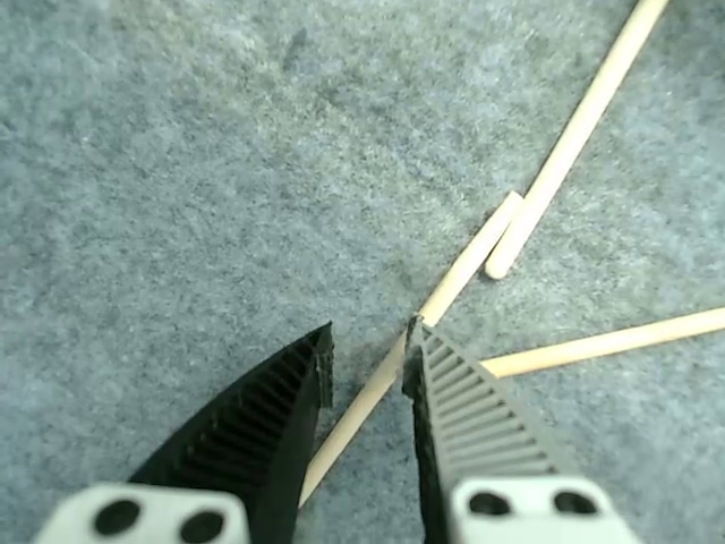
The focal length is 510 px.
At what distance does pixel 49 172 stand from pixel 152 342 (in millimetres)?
67

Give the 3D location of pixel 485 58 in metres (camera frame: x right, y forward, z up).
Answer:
(0.040, 0.166, 0.068)

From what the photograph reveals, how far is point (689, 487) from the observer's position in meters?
0.168

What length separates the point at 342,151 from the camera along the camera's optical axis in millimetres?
170

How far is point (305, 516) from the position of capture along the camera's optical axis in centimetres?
17.7

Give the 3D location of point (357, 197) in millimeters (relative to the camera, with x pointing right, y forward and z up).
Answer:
(-1, 170, 24)

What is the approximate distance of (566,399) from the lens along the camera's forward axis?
17.0 centimetres

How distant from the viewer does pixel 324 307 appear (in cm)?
17.2

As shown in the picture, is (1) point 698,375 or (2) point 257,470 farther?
(1) point 698,375

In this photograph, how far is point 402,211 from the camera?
170 mm

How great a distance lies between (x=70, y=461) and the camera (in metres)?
0.179

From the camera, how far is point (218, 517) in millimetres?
73

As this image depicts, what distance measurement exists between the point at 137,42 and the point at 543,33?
0.133m

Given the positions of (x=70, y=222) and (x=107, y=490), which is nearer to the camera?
(x=107, y=490)

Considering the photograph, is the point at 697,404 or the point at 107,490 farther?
the point at 697,404

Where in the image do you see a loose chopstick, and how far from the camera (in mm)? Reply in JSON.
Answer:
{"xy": [453, 285], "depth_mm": 167}

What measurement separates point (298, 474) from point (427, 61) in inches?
5.12

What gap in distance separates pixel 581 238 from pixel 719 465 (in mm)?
87
